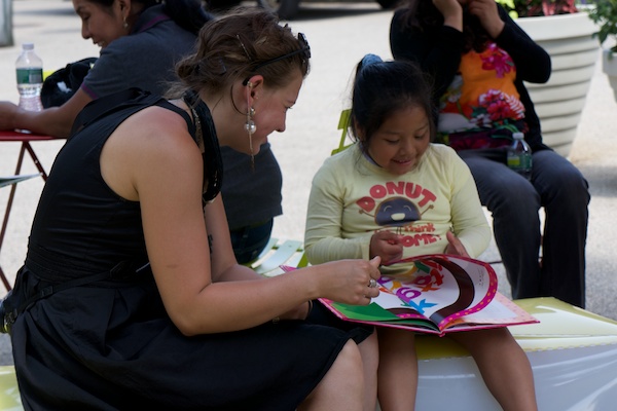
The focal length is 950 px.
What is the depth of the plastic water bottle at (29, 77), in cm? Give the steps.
Endpoints: (28, 43), (30, 111)
True size ≈ 27.0 cm
Apparent size = √((30 - 28)² + (111 - 43)²) = 68 px
Depth = focal length · true size / apparent size = 950 · 27.0 / 68 = 377.2 cm
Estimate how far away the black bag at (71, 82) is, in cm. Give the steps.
Endpoints: (41, 101), (97, 58)
True size ≈ 26.5 cm
Apparent size = √((97 - 41)² + (101 - 58)²) = 71 px
Depth = focal length · true size / apparent size = 950 · 26.5 / 71 = 354.6 cm
